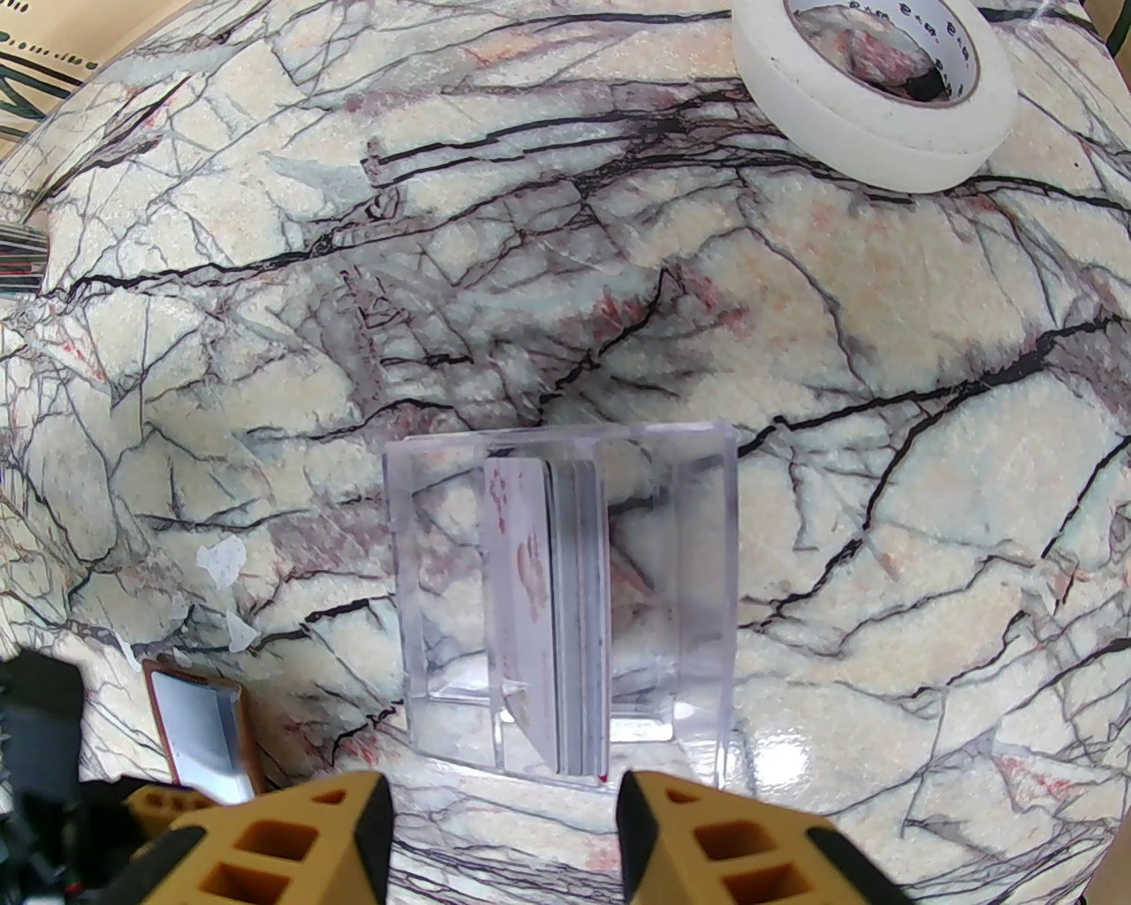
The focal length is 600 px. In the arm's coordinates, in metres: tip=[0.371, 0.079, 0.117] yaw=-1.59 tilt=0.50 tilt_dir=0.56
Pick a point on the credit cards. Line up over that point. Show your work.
Credit cards: pixel (567, 601)
Spot straight below the gripper: (580, 645)
Gap right in the image ~ -0.004 m
Gap up in the image ~ 0.011 m
Image right, in the arm's axes = (cos(yaw), sin(yaw)) = (cos(-1.59), sin(-1.59)) = (-0.019, -1.000)
Image up, in the arm's axes = (-sin(yaw), cos(yaw)) = (1.000, -0.019)
Move = gap right * image right + gap up * image up = -0.004 * (-0.019, -1.000) + 0.011 * (1.000, -0.019) = (0.011, 0.004) m
Goal = tip + move = (0.371, 0.079) + (0.011, 0.004) = (0.382, 0.083) m
Distance to move = sqrt(0.011**2 + 0.004**2) = 0.012 m
Lined up before the move (within 0.02 m)? 0.012 < 0.02, so yes
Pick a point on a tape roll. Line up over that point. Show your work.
Tape roll: pixel (876, 122)
Spot straight below the gripper: (580, 645)
Gap right in the image ~ 0.094 m
Gap up in the image ~ 0.151 m
Image right, in the arm's axes = (cos(yaw), sin(yaw)) = (cos(-1.59), sin(-1.59)) = (-0.019, -1.000)
Image up, in the arm's axes = (-sin(yaw), cos(yaw)) = (1.000, -0.019)
Move = gap right * image right + gap up * image up = 0.094 * (-0.019, -1.000) + 0.151 * (1.000, -0.019) = (0.149, -0.097) m
Goal = tip + move = (0.371, 0.079) + (0.149, -0.097) = (0.520, -0.018) m
Distance to move = sqrt(0.149**2 + (-0.097)**2) = 0.178 m
Lined up before the move (within 0.02 m)? 0.178 >= 0.02, so no
